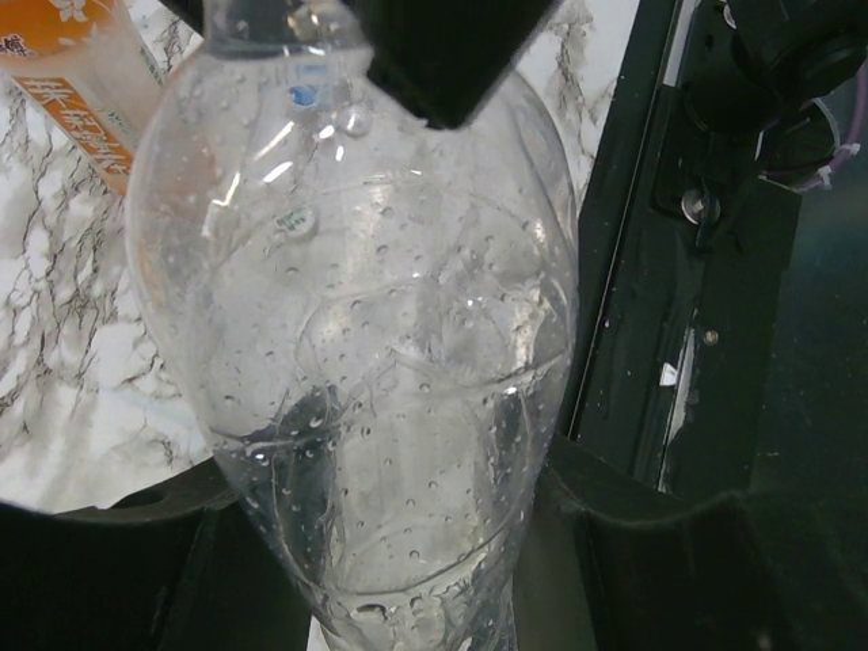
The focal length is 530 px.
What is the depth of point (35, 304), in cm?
33.0
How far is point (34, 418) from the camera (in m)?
0.32
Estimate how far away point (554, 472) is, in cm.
8.7
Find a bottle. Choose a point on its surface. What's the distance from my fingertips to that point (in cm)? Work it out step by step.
Where the fingertips would meet: pixel (414, 399), depth ~ 14.9 cm
Bottle: pixel (76, 54), depth ~ 21.4 cm
Ahead = object depth - fingertip depth = 21.4 - 14.9 = 6.5 cm
Right of the fingertips ~ -14.1 cm
Down from the fingertips ~ -13.2 cm
Straight-line distance = sqrt(ahead**2 + right**2 + down**2) = sqrt(6.5**2 + (-14.1)**2 + (-13.2)**2) = 20.4 cm
